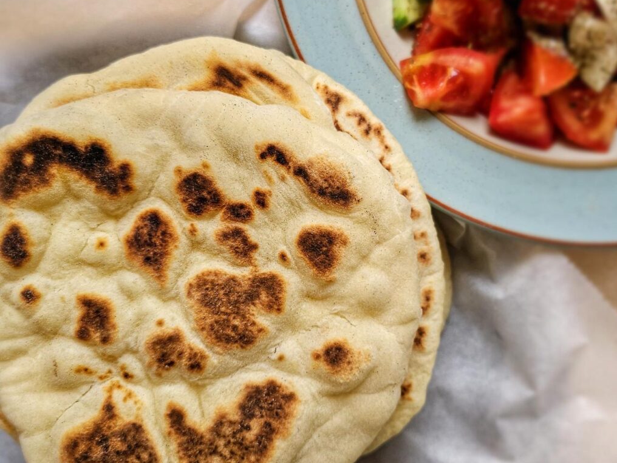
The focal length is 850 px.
Checking: how far is the cucumber slice at pixel (406, 7) from my camera right now? [inches] Tell me briefly. Around 15.1in.
Checking: how far is the tomato wedge at pixel (450, 79) from my camera right now? [inches] Tell me briefly. Around 14.6in.
Let's figure out how wide the tomato wedge at pixel (450, 79) is. [inches] Answer in a sentence. I'd put it at 1.1in.
